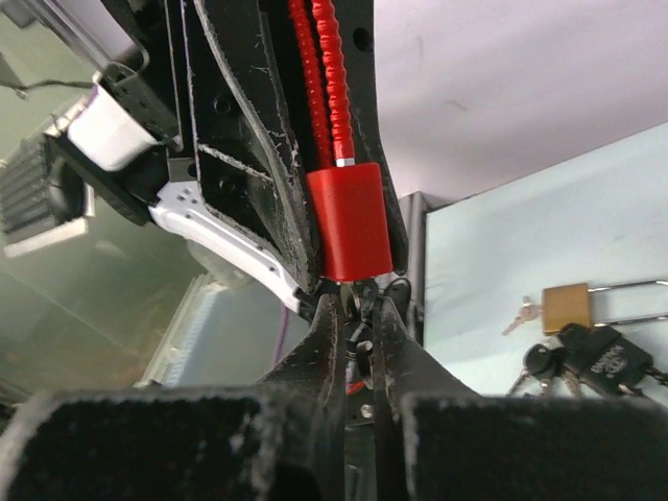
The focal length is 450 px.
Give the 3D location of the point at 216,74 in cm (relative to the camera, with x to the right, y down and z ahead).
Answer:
(-4.1, -6.2, 16.0)

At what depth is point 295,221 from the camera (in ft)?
0.411

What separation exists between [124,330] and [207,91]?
5.623ft

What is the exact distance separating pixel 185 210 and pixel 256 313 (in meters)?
0.345

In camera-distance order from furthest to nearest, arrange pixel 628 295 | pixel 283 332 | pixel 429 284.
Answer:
pixel 283 332 → pixel 429 284 → pixel 628 295

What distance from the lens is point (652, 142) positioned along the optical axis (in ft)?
1.756

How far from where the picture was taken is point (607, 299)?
43.2 centimetres

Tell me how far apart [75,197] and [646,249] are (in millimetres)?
721

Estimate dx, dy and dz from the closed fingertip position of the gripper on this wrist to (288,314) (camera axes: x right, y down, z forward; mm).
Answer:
(-83, 88, 597)

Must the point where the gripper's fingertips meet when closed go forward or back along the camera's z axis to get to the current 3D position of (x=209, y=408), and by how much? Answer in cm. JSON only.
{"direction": "back", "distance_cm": 11.4}

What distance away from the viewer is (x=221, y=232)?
497 millimetres

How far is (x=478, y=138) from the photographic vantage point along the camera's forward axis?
0.677 m

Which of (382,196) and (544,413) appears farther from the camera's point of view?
(382,196)

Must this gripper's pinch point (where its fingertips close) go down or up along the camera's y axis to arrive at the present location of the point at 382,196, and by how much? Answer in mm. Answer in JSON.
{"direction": "up", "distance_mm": 33}

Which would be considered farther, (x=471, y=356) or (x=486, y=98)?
(x=486, y=98)

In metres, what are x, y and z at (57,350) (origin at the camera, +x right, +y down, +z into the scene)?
(-0.939, 0.341, 1.588)

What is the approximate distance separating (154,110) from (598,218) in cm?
47.9

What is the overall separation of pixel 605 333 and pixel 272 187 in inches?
14.48

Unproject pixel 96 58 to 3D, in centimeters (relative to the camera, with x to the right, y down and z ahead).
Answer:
(-34.6, -28.0, 67.8)

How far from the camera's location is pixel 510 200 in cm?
61.7

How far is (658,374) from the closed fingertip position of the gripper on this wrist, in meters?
0.336

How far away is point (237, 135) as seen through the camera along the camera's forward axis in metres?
0.168

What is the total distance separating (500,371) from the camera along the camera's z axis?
0.453 meters

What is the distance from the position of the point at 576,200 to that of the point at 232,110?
51.1 centimetres

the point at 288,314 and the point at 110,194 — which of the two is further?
the point at 288,314

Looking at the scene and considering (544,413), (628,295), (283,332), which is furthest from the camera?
(283,332)

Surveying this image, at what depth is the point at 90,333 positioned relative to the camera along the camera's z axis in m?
1.611
